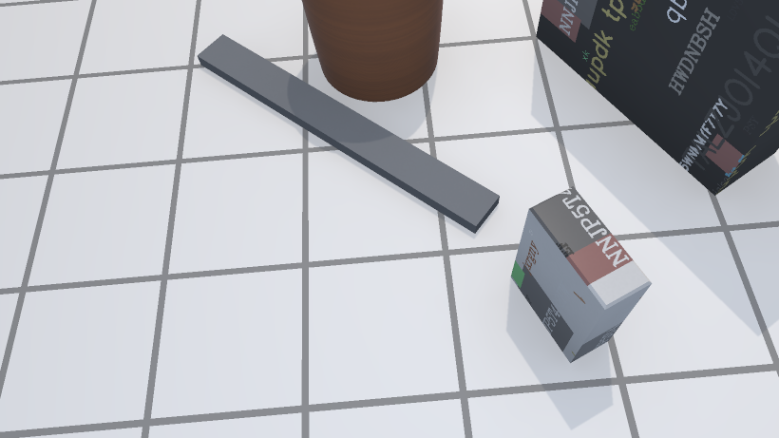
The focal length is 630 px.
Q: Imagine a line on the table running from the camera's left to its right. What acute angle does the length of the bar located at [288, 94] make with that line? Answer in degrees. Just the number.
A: 37
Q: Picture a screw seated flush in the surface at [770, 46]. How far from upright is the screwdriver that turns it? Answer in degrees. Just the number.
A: 90
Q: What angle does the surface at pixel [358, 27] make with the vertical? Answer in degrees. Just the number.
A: 2
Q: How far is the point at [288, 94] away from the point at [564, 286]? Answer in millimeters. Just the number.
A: 151
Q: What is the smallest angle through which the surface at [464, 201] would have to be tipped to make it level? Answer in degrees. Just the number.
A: 0
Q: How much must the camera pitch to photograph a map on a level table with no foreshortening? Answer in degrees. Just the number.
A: 30
